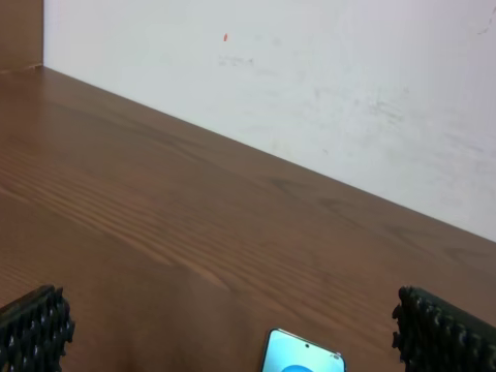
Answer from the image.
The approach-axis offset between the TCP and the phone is 114 millimetres.
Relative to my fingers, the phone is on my right.
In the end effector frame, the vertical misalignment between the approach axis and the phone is 171 millimetres down.
